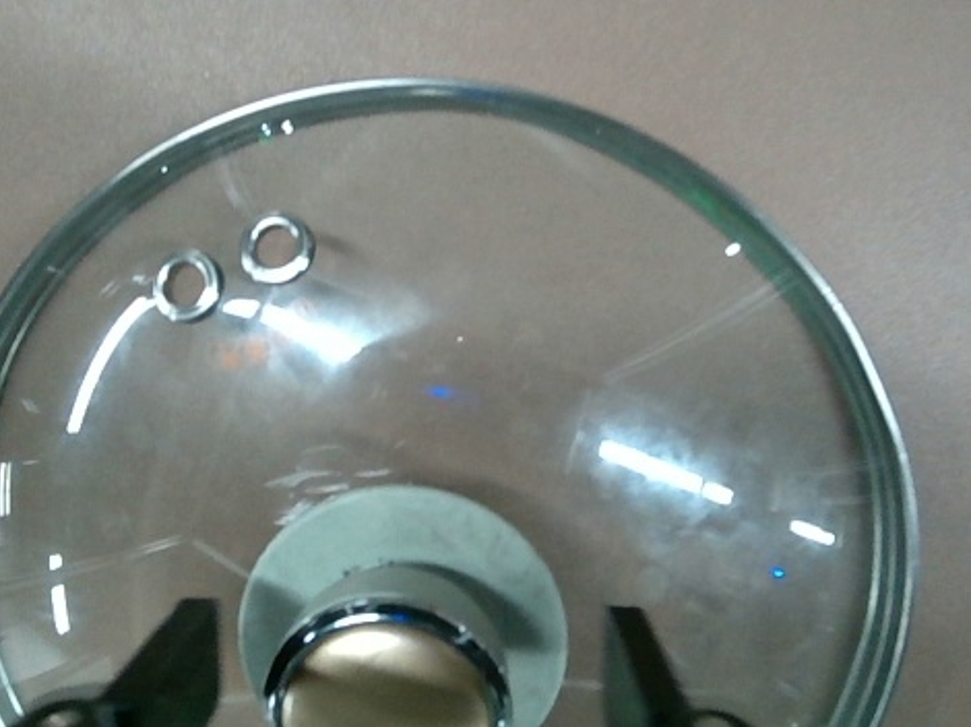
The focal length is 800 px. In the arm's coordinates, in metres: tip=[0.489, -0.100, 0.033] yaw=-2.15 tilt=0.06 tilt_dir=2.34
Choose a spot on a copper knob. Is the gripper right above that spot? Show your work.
Copper knob: at (389, 719)
Where the gripper would land: (410, 660)
Gap right in the image: about -0.003 m
Gap up in the image: about -0.001 m
Image right, in the arm's axes = (cos(yaw), sin(yaw)) = (cos(-2.15), sin(-2.15)) = (-0.547, -0.837)
Image up, in the arm's axes = (-sin(yaw), cos(yaw)) = (0.837, -0.547)
Move = gap right * image right + gap up * image up = -0.003 * (-0.547, -0.837) + (-0.001) * (0.837, -0.547) = (0.001, 0.003) m
Goal = tip + move = (0.489, -0.100) + (0.001, 0.003) = (0.490, -0.097) m
Distance to move = sqrt(0.001^2 + 0.003^2) = 0.003 m
Lined up (within 0.02 m)? 0.003 < 0.02, so yes
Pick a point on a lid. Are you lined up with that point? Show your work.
Lid: at (414, 350)
Where the gripper would land: (410, 660)
Gap right in the image: about -0.001 m
Gap up in the image: about 0.059 m
Image right, in the arm's axes = (cos(yaw), sin(yaw)) = (cos(-2.15), sin(-2.15)) = (-0.547, -0.837)
Image up, in the arm's axes = (-sin(yaw), cos(yaw)) = (0.837, -0.547)
Move = gap right * image right + gap up * image up = -0.001 * (-0.547, -0.837) + 0.059 * (0.837, -0.547) = (0.050, -0.031) m
Goal = tip + move = (0.489, -0.100) + (0.050, -0.031) = (0.539, -0.131) m
Distance to move = sqrt(0.050^2 + (-0.031)^2) = 0.059 m
Lined up (within 0.02 m)? 0.059 >= 0.02, so no
